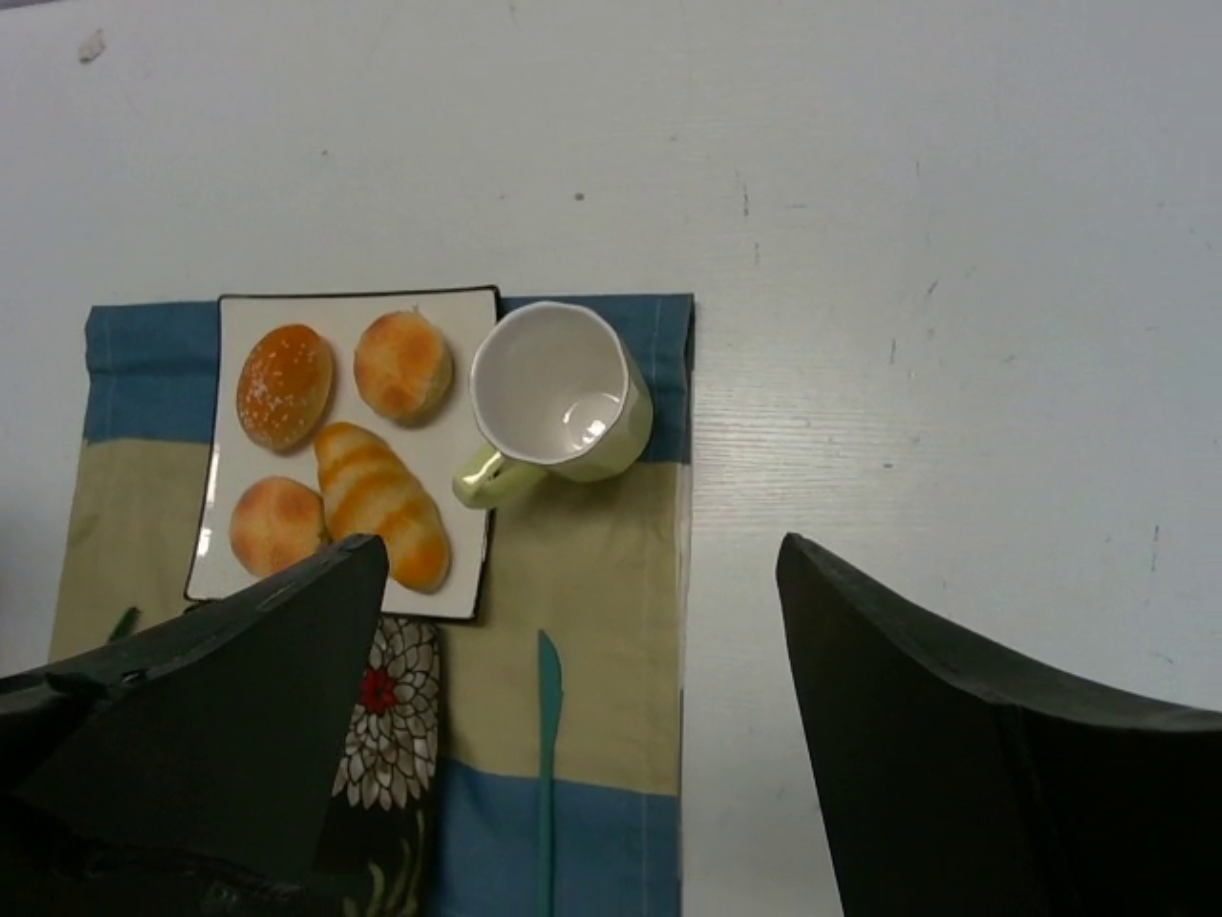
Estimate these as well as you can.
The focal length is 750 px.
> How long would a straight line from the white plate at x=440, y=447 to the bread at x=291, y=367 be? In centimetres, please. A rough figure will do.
11
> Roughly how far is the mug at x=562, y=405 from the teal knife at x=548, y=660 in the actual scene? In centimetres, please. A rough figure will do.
15
